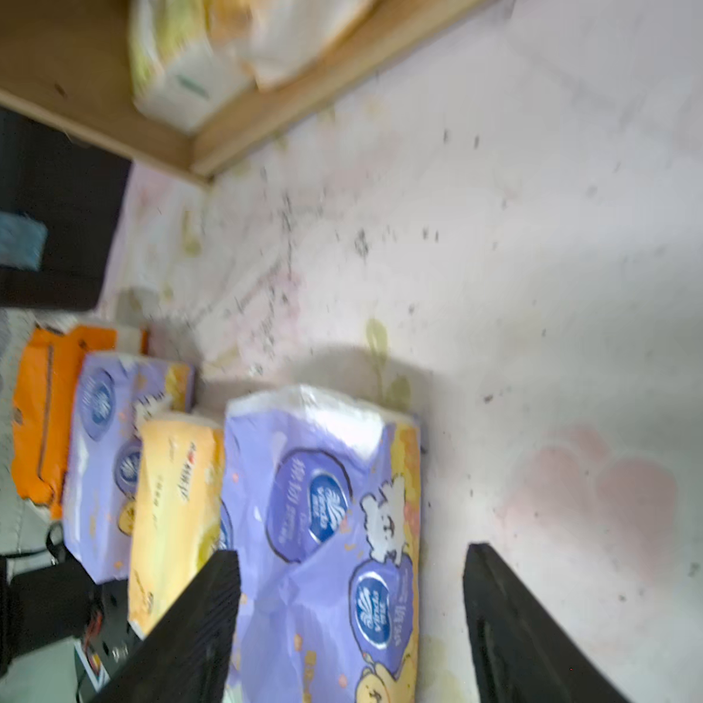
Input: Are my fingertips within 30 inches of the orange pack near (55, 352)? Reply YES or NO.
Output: YES
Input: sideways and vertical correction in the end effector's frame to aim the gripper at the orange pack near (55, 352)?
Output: left: 9.5 inches and down: 2.4 inches
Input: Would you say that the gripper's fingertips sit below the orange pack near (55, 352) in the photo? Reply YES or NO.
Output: YES
